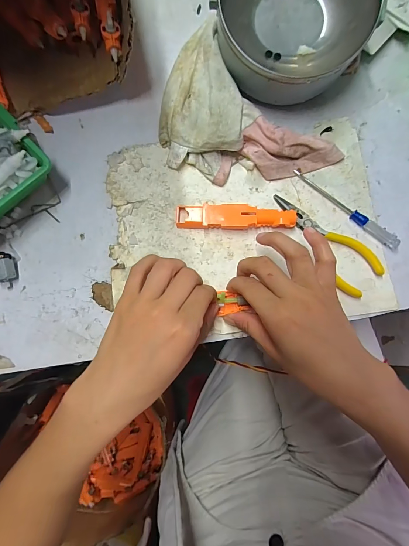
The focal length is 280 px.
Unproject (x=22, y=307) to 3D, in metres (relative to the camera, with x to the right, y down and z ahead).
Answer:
(-0.182, 0.034, 0.281)

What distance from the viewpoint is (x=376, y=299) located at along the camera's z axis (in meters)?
0.280

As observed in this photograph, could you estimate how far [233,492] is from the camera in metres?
0.346

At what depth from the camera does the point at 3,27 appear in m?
0.314

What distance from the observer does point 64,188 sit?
299 mm

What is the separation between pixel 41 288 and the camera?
0.933 ft

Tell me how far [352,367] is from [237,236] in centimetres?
15.6

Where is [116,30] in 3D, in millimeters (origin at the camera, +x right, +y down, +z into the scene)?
(-84, -229, 267)

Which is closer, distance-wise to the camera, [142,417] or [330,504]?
[330,504]

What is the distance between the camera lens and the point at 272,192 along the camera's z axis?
0.973ft

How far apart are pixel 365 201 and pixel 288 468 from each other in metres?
0.334

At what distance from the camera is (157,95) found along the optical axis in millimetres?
313

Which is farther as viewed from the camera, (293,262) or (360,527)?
(360,527)

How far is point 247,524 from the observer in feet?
0.997

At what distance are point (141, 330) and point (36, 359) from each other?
0.144 meters

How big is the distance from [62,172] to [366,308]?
34.4 centimetres

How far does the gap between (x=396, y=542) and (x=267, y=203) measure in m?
0.393

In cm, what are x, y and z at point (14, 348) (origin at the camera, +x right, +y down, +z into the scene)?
(-18.5, 7.4, 27.5)

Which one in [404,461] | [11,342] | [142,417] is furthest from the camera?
[142,417]

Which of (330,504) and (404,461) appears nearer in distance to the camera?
(404,461)

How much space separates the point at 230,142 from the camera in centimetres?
27.9

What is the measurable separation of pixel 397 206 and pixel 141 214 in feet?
0.873

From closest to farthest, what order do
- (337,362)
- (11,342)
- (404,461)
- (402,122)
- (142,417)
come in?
(337,362) → (404,461) → (11,342) → (402,122) → (142,417)
